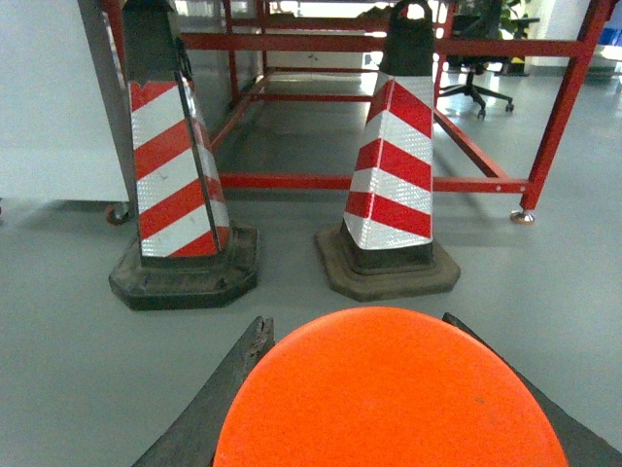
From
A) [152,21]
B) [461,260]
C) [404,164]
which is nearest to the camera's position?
[152,21]

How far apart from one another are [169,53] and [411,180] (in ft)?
1.973

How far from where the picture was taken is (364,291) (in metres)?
0.992

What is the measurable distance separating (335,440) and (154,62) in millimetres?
887

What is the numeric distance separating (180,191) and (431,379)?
0.904 m

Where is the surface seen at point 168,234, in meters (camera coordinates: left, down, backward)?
(0.361, -0.018, -0.936)

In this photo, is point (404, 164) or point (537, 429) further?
point (404, 164)

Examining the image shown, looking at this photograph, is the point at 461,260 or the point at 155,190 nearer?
the point at 155,190

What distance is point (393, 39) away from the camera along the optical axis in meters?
0.851

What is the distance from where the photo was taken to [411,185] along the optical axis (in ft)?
3.172

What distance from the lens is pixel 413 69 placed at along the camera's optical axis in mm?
856

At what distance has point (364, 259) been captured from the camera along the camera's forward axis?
3.394 feet

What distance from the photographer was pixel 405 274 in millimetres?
1049

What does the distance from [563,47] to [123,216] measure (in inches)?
55.37

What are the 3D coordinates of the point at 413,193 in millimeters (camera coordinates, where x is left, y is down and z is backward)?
(-233, -123, -976)

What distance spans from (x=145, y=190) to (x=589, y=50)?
4.032ft

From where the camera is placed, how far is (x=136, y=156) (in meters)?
0.850

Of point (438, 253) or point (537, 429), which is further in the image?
point (438, 253)

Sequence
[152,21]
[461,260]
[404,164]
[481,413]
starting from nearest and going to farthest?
[481,413], [152,21], [404,164], [461,260]

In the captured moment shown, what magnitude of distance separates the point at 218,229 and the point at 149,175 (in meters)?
0.202

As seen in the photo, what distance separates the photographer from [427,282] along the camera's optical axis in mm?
1028

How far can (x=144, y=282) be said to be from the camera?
3.095ft

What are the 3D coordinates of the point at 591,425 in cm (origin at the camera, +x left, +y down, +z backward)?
(-50.1, 33.9, -71.8)
